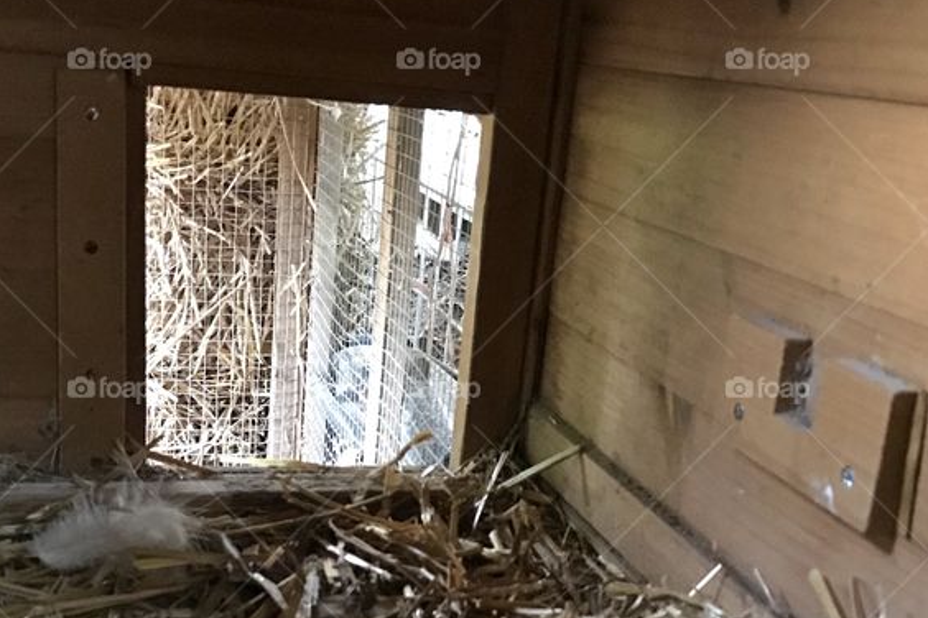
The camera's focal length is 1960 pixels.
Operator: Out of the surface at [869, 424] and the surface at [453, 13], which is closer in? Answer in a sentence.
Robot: Between the surface at [869, 424] and the surface at [453, 13], the one closer to the camera is the surface at [869, 424].
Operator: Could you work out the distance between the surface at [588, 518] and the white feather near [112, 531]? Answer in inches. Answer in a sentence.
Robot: From the surface at [588, 518] to the white feather near [112, 531] it is 8.2 in.
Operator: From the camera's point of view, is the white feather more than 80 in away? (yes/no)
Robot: No
